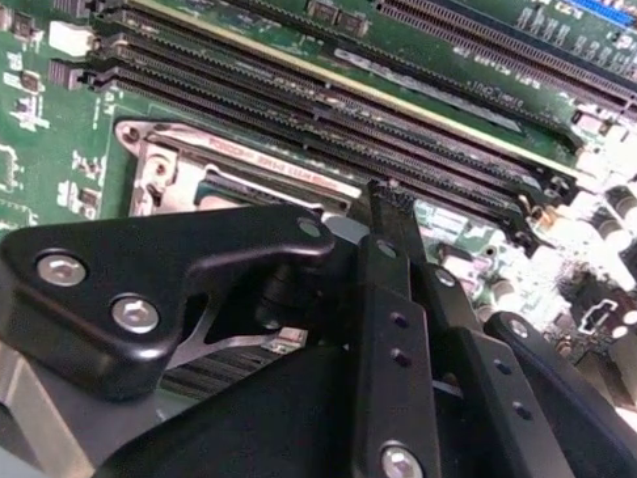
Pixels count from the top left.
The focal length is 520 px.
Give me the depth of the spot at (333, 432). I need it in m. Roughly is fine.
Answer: Maybe 0.07 m.
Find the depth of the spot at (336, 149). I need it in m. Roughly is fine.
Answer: That's 0.16 m.
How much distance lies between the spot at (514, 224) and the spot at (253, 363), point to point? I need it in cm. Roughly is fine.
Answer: About 12 cm.
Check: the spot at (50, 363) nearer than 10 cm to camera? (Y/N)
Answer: Y
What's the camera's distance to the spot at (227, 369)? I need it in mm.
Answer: About 218 mm from the camera.
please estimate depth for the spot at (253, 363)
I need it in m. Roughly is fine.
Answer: About 0.22 m.
